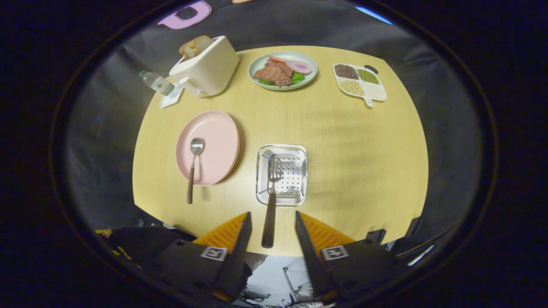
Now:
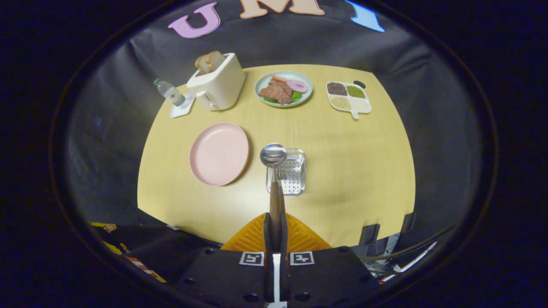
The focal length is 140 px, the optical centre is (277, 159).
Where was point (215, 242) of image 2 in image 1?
hidden
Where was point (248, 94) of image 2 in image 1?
[241, 77]
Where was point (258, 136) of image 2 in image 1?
[252, 124]
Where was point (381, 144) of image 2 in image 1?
[395, 137]
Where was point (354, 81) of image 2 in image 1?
[365, 65]
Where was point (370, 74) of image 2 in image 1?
[381, 60]
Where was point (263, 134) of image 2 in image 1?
[257, 123]
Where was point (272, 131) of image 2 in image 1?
[268, 118]
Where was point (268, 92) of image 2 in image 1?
[263, 73]
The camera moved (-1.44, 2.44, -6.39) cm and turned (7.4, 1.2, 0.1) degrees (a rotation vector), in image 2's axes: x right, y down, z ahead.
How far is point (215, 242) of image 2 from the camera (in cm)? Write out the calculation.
Match in image 1: hidden, so can't triangulate
Depth by eye: about 32.8 cm
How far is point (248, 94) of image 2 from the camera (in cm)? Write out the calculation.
Match in image 1: (241, 77)
Lens distortion: too large to triangulate
Depth by eye: about 47.3 cm
